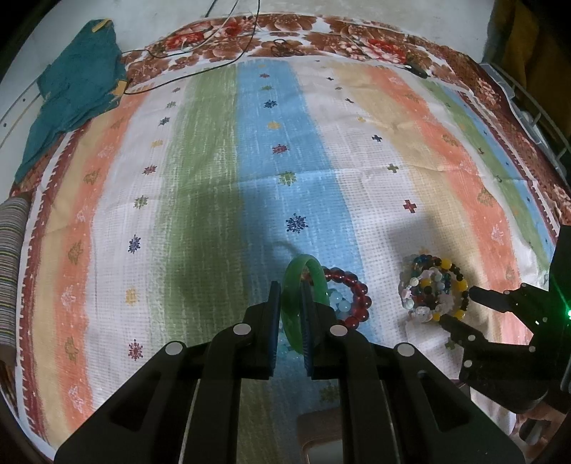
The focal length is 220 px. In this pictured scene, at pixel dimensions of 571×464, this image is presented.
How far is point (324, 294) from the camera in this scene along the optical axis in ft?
0.464

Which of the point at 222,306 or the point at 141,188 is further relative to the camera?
the point at 141,188

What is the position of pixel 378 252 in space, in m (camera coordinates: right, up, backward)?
(0.095, -0.018, -0.221)

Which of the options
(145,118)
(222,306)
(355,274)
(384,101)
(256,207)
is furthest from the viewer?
(384,101)

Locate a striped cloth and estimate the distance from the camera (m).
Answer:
[213, 160], 0.267 m

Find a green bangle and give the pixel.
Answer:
[319,278]

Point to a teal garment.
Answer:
(78,85)

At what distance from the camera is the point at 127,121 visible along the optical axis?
31.1cm

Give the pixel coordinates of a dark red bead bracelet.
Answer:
(358, 298)

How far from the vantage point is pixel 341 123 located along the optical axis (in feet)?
1.002

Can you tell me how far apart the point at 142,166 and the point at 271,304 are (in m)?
0.295

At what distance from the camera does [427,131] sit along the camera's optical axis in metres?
0.320

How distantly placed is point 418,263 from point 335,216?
0.108m

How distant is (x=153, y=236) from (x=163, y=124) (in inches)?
8.82

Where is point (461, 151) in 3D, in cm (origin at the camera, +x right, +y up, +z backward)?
(34.2, 16.7, -31.1)

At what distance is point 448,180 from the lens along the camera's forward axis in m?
0.268

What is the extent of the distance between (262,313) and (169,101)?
448mm

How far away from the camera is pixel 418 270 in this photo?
0.685 ft

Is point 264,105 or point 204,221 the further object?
point 264,105

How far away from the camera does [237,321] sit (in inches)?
7.32

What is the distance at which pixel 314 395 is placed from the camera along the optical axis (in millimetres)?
161
